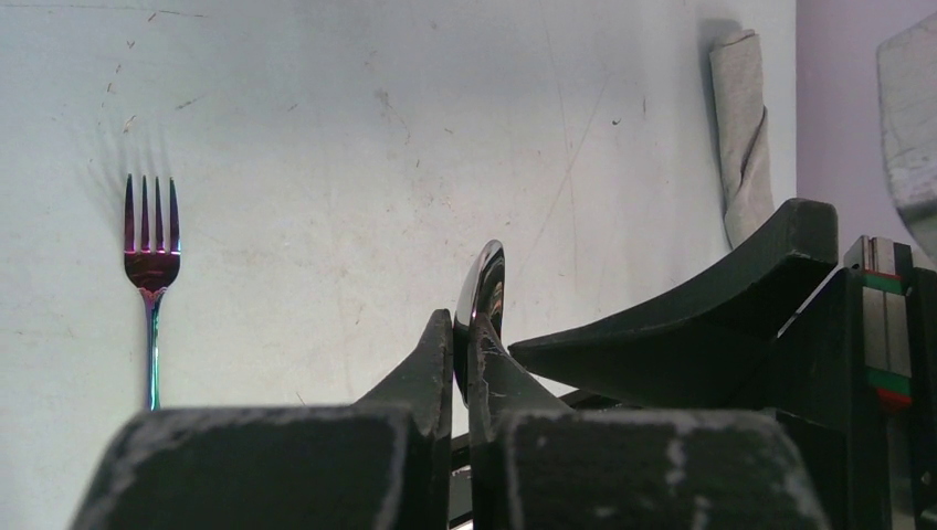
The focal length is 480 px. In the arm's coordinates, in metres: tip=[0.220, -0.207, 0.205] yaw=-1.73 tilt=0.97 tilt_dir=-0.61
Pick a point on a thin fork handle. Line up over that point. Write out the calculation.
Thin fork handle: pixel (150, 298)
Going straight down, the gripper lands at: (309, 282)
Offset right in the image ~ -0.089 m
Offset up in the image ~ -0.005 m
Image right, in the arm's axes = (cos(yaw), sin(yaw)) = (cos(-1.73), sin(-1.73)) = (-0.159, -0.987)
Image up, in the arm's axes = (-sin(yaw), cos(yaw)) = (0.987, -0.159)
Move = offset right * image right + offset up * image up = -0.089 * (-0.159, -0.987) + (-0.005) * (0.987, -0.159) = (0.009, 0.089) m
Goal = tip + move = (0.220, -0.207) + (0.009, 0.089) = (0.229, -0.118) m
Distance to move = sqrt(0.009**2 + 0.089**2) = 0.089 m
Lined up to begin with (within 0.02 m)? 0.089 >= 0.02, so no
